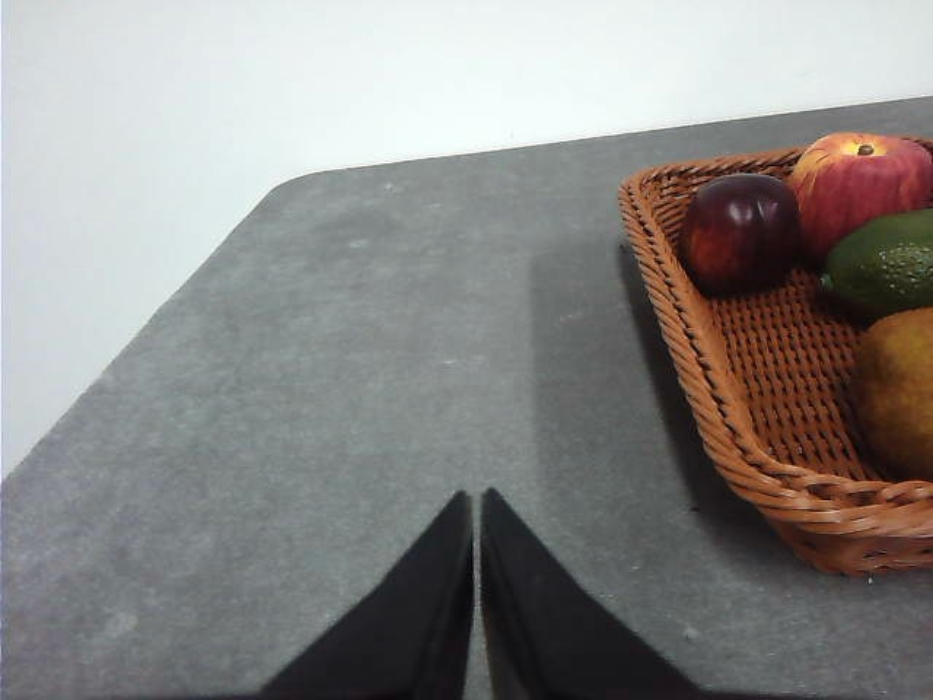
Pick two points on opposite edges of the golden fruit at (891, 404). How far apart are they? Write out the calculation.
True size: about 6.0 cm
Edge pixels: (891, 315), (891, 468)
Size in pixels = 468 - 315 = 153 px
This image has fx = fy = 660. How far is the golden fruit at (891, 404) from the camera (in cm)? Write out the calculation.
Depth = focal length * true size / size in pixels = 660 * 6.0 / 153 = 25.9 cm
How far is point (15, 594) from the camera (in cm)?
27.4
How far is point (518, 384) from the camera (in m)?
0.35
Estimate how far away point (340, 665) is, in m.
0.07
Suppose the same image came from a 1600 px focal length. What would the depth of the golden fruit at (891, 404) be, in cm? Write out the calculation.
Depth = focal length * true size / size in pixels = 1600 * 6.0 / 153 = 62.7 cm
